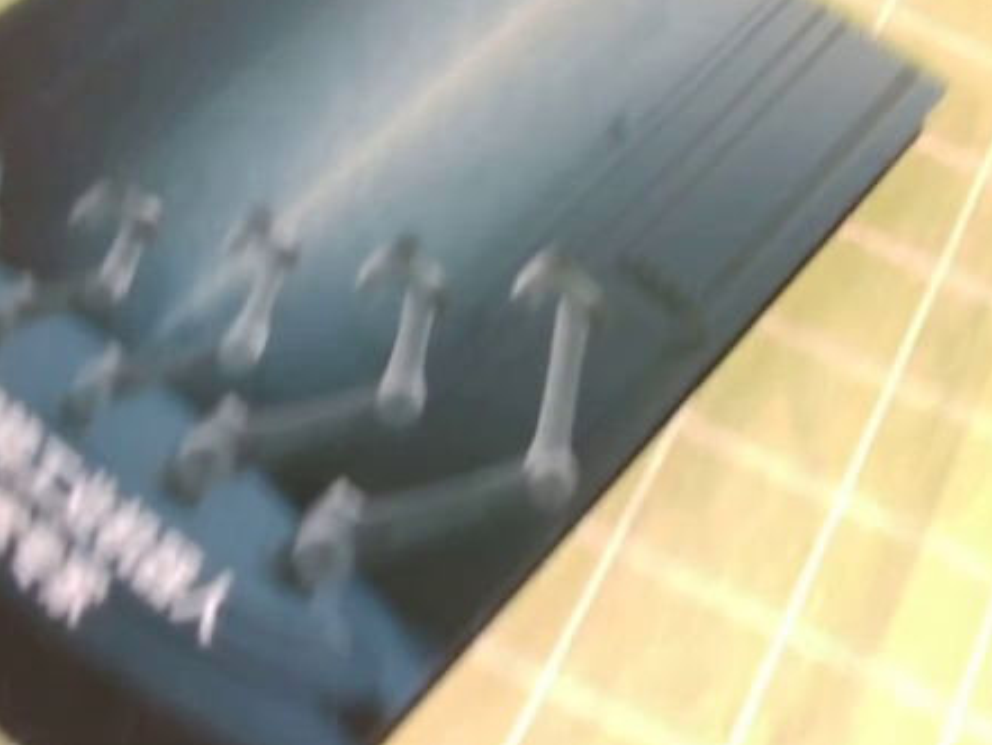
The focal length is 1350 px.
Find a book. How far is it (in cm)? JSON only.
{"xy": [361, 199], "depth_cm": 36.2}
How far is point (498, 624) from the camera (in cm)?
32.9
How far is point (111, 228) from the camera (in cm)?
34.8
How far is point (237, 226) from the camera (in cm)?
35.4
